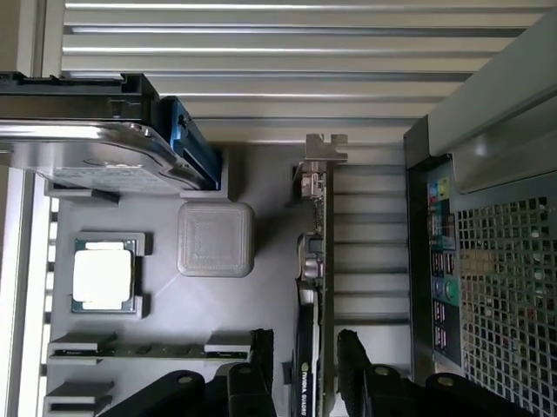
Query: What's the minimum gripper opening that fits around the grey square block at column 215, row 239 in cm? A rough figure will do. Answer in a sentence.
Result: I'd say 3cm.
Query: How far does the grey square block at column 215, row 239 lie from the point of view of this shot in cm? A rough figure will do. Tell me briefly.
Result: Depth: 13cm.
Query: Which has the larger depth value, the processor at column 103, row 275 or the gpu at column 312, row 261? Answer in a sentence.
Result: I'd go with the processor.
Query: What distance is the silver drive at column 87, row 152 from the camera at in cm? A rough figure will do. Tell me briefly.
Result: Looks like 15cm.
